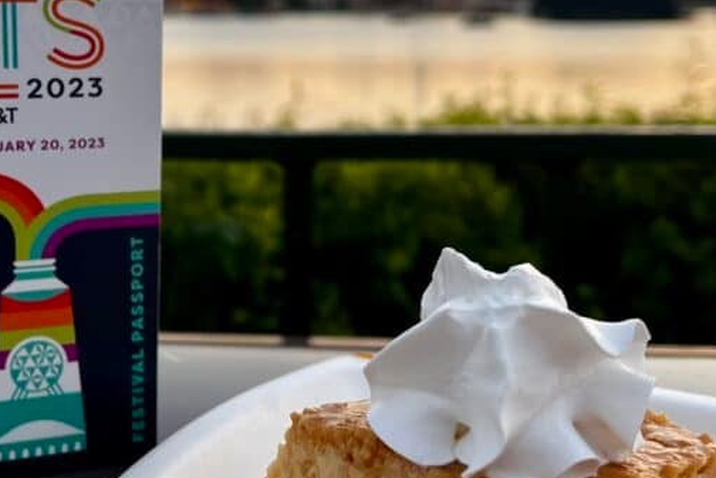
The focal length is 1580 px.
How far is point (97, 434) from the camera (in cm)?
35.8
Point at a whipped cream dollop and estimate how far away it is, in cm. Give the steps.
Pixel: (507, 380)
Opposite edges: (371, 360), (645, 399)
Span in pixels = √((645 − 371)² + (399 − 360)²) = 277 px
Real span ≈ 5.1 cm
Depth = focal length × real span / span in pixels = 1580 × 5.1 / 277 = 29.1 cm
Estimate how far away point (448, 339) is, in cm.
30.2
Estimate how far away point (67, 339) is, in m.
0.350
